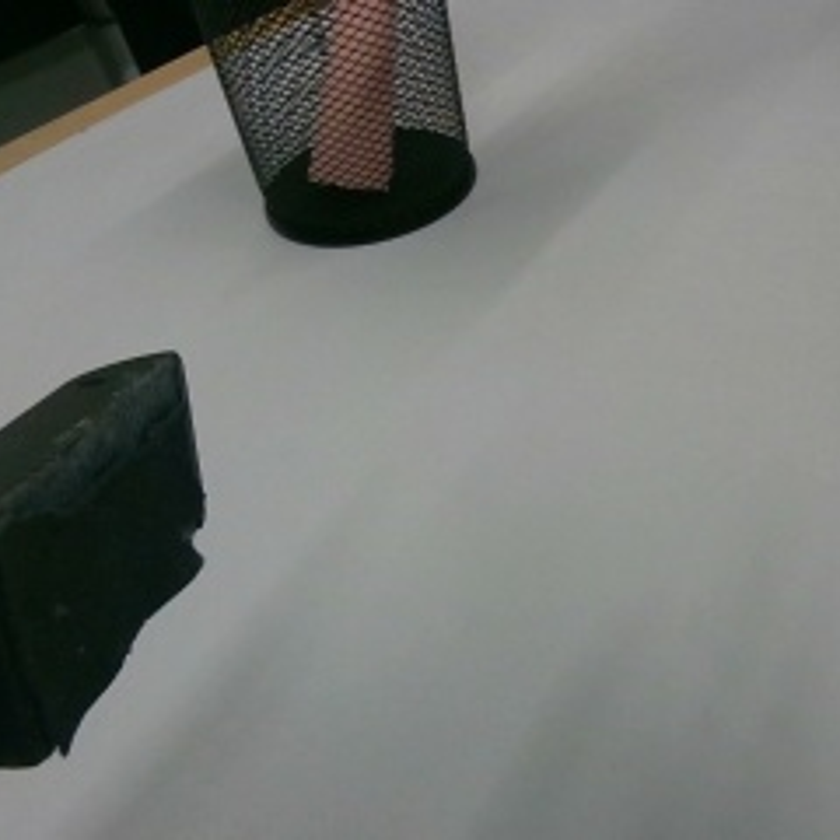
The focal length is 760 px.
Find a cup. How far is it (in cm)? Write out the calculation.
Position in the image: (358, 120)
Opposite edges: (240, 129), (461, 91)
Size in pixels = √((461 − 240)² + (129 − 91)²) = 224 px
Real size ≈ 7.8 cm
Depth = focal length × real size ÷ size in pixels = 760 × 7.8 ÷ 224 = 26.5 cm
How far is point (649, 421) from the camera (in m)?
0.190
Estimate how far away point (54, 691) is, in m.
0.066
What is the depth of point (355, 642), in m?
0.156
